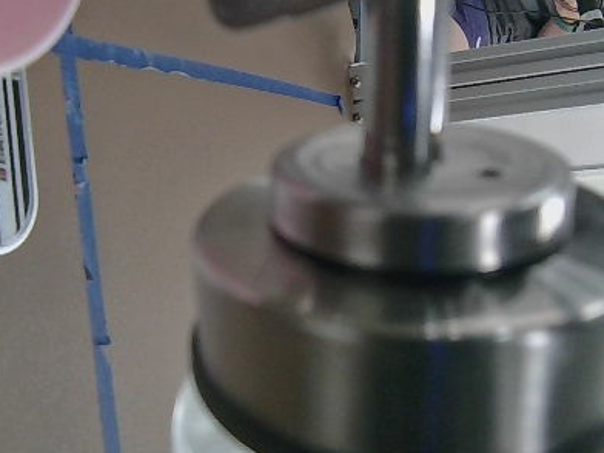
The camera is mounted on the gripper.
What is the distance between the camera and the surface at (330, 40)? 618 millimeters
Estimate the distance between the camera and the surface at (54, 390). 283 millimeters
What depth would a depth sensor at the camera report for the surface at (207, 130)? 410 millimeters
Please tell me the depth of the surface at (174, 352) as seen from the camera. 364 millimeters
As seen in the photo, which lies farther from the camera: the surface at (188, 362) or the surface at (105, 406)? The surface at (188, 362)
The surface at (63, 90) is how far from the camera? 300 millimeters
